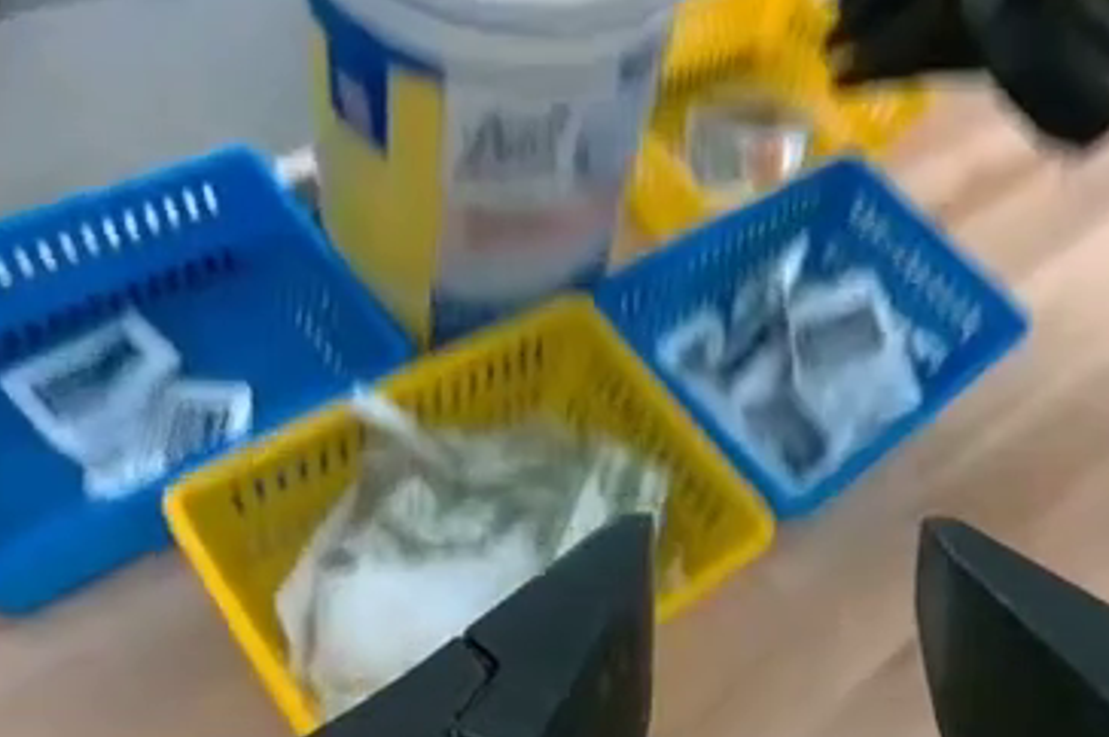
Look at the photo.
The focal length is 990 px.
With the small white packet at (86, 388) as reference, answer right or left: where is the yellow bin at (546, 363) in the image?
right

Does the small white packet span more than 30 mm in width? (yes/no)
yes

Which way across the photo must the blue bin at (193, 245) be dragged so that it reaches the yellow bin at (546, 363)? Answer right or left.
right

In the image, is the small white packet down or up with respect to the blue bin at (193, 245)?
down

